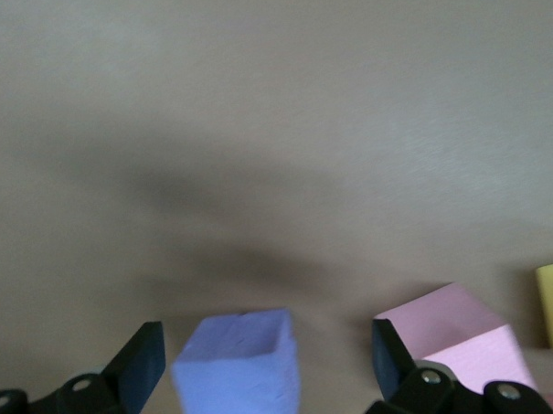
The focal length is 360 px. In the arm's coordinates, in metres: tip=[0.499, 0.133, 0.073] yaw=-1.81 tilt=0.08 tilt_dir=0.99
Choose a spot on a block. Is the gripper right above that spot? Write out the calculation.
Block: at (236, 366)
Going straight down, the gripper lands at: (283, 274)
Error right in the image: about -0.020 m
Error up in the image: about -0.029 m
Image right, in the arm's axes = (cos(yaw), sin(yaw)) = (cos(-1.81), sin(-1.81)) = (-0.237, -0.972)
Image up, in the arm's axes = (-sin(yaw), cos(yaw)) = (0.972, -0.237)
Move = error right * image right + error up * image up = -0.020 * (-0.237, -0.972) + (-0.029) * (0.972, -0.237) = (-0.023, 0.026) m
New position = tip + move = (0.499, 0.133) + (-0.023, 0.026) = (0.476, 0.159) m
Length of the move = sqrt((-0.023)^2 + 0.026^2) = 0.035 m
Lined up (within 0.02 m)? 0.035 >= 0.02, so no
